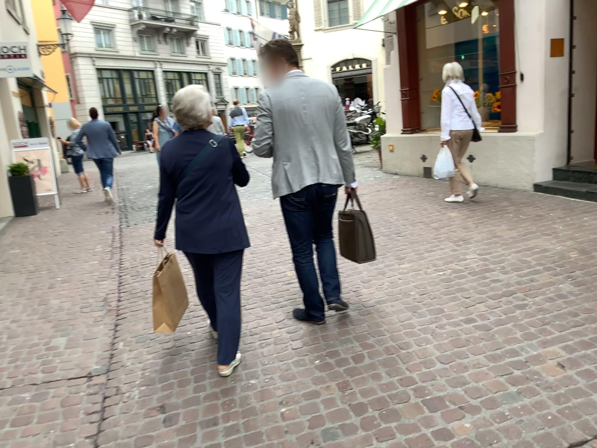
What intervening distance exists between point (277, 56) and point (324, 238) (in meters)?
1.15

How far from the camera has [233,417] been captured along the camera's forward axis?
2.42m

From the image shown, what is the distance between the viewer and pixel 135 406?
2.64m

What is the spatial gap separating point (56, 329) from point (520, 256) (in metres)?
3.62

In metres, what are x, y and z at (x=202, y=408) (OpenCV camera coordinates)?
(-0.46, 0.94, 2.54)

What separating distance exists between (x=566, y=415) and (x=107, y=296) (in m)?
3.57

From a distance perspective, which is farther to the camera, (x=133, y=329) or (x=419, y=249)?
(x=419, y=249)

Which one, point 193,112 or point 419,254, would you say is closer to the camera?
point 193,112

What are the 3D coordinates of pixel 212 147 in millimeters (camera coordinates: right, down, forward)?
(-432, -411, 2635)

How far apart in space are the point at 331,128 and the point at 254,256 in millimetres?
2202

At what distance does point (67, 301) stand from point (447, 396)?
3.32 m

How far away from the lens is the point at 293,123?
112 inches

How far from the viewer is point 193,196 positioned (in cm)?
267

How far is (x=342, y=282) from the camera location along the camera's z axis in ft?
12.8

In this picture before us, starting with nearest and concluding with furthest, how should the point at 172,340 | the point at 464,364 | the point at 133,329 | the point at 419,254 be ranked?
the point at 464,364
the point at 172,340
the point at 133,329
the point at 419,254

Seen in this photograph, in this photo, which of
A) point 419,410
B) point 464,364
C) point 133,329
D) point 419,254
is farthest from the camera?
point 419,254

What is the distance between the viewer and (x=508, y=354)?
2.60 metres

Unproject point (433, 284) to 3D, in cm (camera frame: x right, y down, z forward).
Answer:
(103, 44, 362)

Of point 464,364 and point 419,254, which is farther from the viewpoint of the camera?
point 419,254

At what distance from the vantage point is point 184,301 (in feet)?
10.2

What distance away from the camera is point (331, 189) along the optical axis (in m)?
3.05

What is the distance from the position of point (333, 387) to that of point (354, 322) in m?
0.74

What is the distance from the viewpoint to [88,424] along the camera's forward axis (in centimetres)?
253
